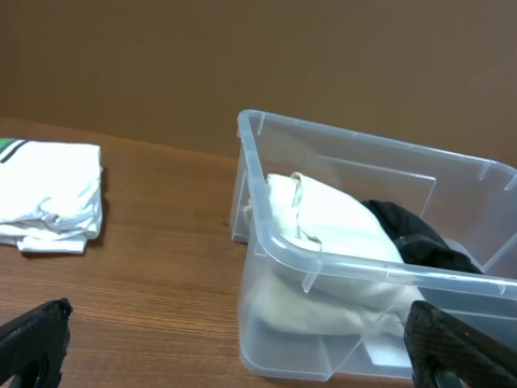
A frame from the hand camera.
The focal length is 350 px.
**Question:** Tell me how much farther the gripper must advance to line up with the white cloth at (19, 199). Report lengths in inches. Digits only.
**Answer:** 9

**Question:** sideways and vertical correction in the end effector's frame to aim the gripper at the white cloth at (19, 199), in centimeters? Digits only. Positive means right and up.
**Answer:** -22, -9

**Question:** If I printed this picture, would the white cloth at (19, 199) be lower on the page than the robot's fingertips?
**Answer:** no

